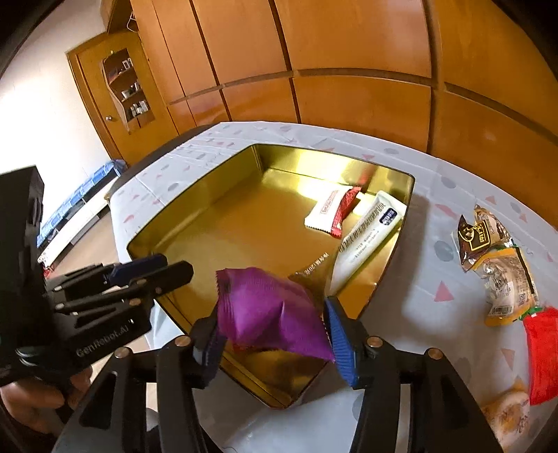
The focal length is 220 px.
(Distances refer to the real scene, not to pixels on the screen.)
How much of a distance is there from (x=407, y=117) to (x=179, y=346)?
20.43 inches

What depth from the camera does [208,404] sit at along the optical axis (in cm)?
14.9

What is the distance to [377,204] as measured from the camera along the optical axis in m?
0.24

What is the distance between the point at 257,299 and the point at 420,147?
1.577 feet

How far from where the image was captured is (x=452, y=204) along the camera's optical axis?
0.24 metres

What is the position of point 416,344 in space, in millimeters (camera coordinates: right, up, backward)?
(126, -92, -150)

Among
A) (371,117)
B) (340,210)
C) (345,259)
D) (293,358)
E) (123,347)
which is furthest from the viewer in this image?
(371,117)

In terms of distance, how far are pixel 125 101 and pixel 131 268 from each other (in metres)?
3.77

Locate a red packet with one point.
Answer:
[542,352]

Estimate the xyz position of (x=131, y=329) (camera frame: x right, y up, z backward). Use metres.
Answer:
(-0.073, -0.043, -0.083)

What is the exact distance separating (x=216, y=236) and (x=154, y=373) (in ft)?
0.78

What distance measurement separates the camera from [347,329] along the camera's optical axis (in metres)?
0.09

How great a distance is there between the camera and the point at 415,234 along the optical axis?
227 millimetres

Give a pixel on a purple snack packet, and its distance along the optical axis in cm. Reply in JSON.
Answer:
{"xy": [269, 310], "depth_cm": 10.4}

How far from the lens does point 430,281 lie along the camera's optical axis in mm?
185

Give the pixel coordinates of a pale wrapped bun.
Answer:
(509, 418)

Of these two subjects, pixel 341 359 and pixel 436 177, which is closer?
pixel 341 359

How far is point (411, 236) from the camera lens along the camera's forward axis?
0.23 m

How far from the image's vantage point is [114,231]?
40.6cm

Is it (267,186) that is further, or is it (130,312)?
(267,186)

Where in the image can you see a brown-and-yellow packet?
(495, 265)
